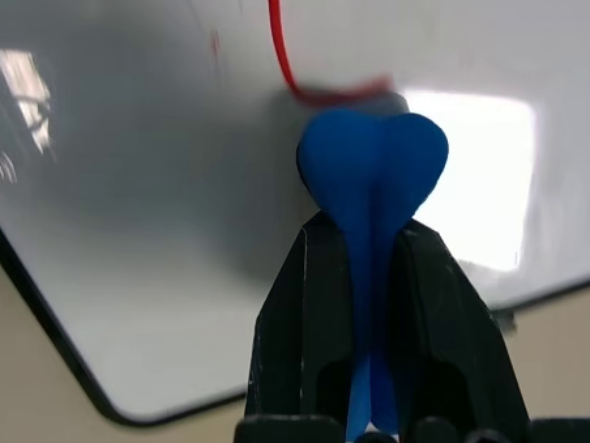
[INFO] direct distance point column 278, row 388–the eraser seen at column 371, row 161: 5.4 centimetres
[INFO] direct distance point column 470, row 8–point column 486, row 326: 7.2 centimetres
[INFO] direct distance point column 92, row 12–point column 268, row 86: 4.0 centimetres
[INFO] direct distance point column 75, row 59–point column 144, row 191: 3.3 centimetres
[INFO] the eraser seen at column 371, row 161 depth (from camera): 11.0 centimetres
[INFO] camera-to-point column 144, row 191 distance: 12.4 centimetres
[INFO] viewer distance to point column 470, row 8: 11.3 centimetres
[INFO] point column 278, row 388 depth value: 7.7 centimetres
